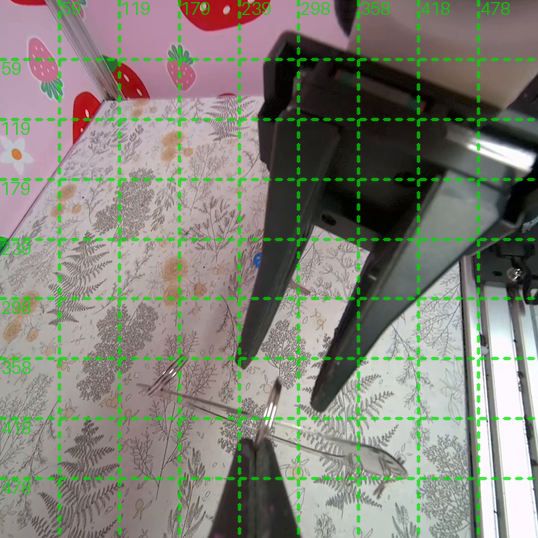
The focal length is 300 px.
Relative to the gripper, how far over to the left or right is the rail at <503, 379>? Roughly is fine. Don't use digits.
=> right twenty-five centimetres
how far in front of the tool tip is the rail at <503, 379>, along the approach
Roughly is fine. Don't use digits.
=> seventeen centimetres
